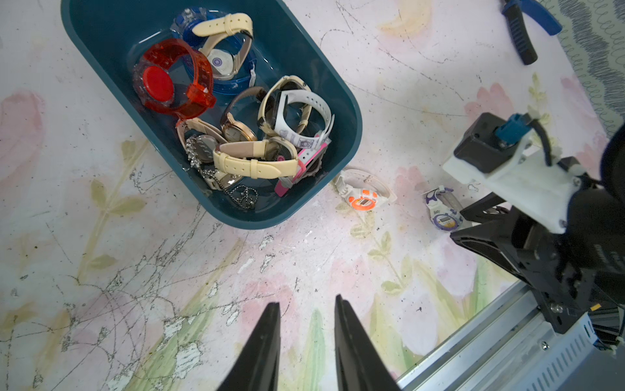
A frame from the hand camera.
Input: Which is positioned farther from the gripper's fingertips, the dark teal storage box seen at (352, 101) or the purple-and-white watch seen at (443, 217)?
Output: the purple-and-white watch
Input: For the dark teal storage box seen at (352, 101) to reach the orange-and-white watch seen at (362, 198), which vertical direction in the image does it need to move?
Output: down
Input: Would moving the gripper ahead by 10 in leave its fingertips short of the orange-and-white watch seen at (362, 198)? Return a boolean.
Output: false
